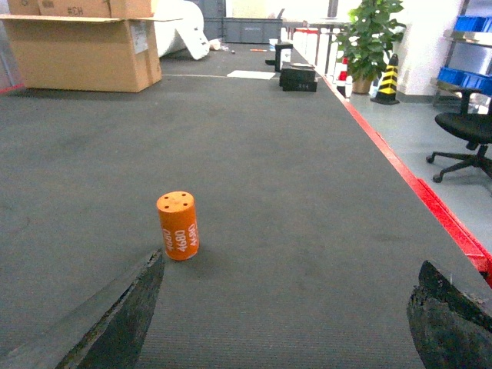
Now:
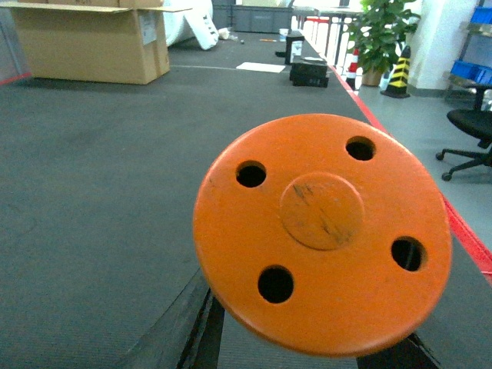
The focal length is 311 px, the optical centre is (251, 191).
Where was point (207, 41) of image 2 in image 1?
[199, 51]
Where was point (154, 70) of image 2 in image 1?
[146, 78]
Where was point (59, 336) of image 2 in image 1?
[53, 324]
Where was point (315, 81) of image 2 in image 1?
[304, 86]
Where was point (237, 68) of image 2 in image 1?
[228, 76]
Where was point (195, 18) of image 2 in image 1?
[186, 30]
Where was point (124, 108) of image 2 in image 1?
[117, 114]
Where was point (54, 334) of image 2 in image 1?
[48, 322]
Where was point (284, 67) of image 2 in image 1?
[274, 74]
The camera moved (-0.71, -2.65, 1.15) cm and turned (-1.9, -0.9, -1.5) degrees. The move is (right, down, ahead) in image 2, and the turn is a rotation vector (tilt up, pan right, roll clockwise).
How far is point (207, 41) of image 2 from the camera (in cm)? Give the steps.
In image 1: (199, 51)
Lens distortion: small
With the camera's turn undone = (199, 51) rotated by (1.9, 0.9, 1.5) degrees = (207, 37)
Parallax in y = 37 - 41 = -4 px, too small to triangulate
Depth by eye: about 184.2 cm
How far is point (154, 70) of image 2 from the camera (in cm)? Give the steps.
In image 1: (146, 78)
Lens distortion: small
With the camera's turn undone = (146, 78) rotated by (1.9, 0.9, 1.5) degrees = (153, 64)
Parallax in y = 64 - 70 = -6 px, too small to triangulate
Depth by eye: about 120.0 cm
